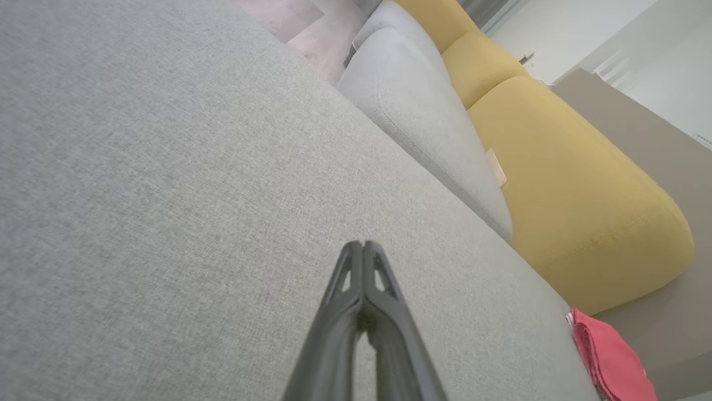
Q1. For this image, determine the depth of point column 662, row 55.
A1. 160.3 cm

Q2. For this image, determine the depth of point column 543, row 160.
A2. 100.9 cm

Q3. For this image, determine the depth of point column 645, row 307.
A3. 79.1 cm

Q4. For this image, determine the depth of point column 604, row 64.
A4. 165.8 cm

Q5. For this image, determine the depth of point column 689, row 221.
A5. 83.3 cm

